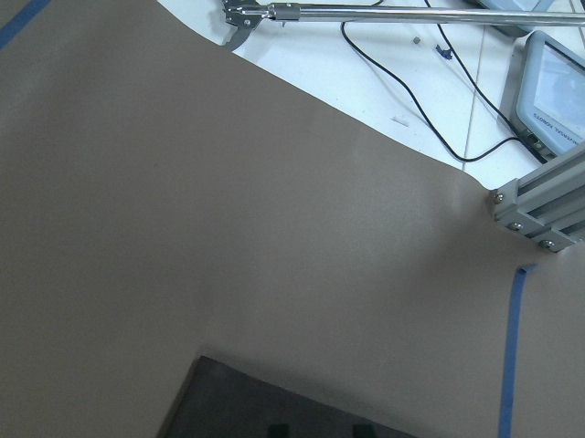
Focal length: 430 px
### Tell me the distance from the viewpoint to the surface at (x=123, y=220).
24.5 cm

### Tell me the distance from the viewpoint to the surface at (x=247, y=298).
25.3 cm

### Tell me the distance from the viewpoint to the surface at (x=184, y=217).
25.9 cm

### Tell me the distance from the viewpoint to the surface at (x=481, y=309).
30.9 cm

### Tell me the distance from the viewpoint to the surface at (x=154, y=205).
25.5 cm

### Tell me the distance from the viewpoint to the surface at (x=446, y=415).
26.8 cm

